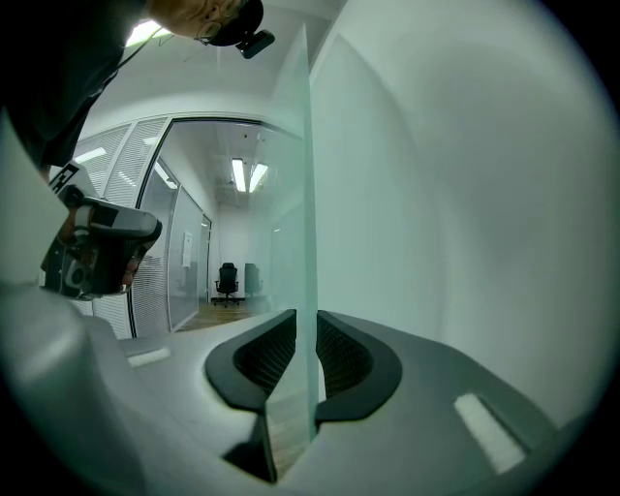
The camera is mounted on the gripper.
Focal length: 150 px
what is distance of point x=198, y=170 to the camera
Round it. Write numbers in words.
Two hundred sixteen centimetres.
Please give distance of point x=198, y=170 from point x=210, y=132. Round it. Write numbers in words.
Seventy-four centimetres.
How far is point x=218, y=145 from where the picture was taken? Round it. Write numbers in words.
Two hundred thirty-one centimetres.
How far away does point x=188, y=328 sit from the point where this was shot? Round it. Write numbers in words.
One hundred fifty-nine centimetres.
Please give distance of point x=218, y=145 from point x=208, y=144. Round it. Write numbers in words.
Twenty centimetres.
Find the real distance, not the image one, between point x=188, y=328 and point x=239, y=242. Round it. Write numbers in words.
Two hundred forty-one centimetres.
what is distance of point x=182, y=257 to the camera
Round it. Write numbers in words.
One hundred eighty-seven centimetres.
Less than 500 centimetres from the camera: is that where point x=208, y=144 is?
Yes.
